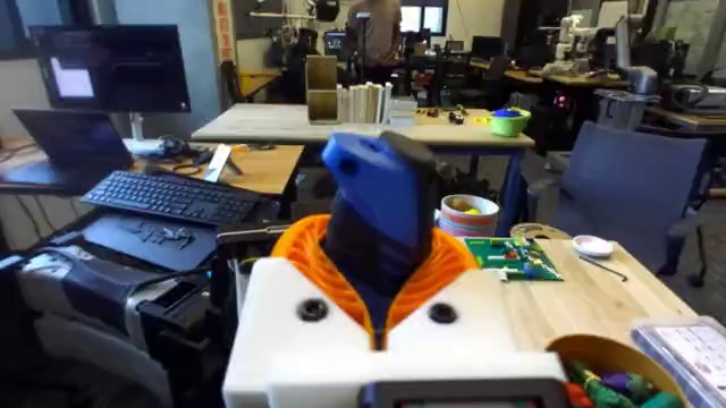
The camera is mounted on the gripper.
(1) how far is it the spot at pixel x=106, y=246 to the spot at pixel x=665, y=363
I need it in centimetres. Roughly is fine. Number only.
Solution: 101
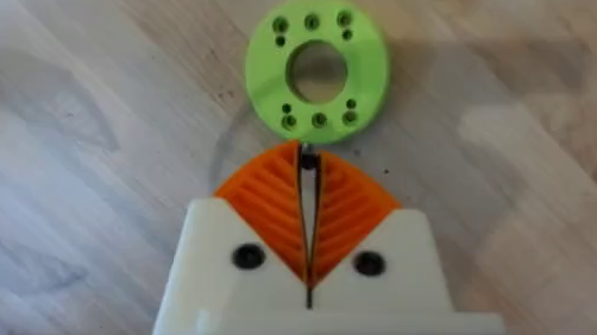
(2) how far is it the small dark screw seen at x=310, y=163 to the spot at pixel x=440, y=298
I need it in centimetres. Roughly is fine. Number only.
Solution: 9
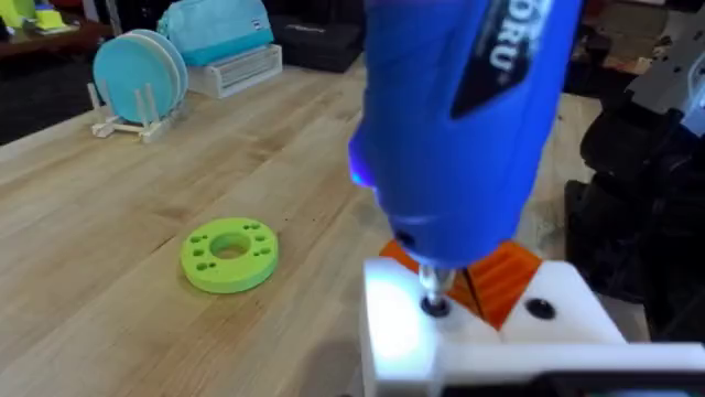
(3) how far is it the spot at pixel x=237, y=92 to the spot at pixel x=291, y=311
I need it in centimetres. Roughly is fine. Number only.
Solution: 51
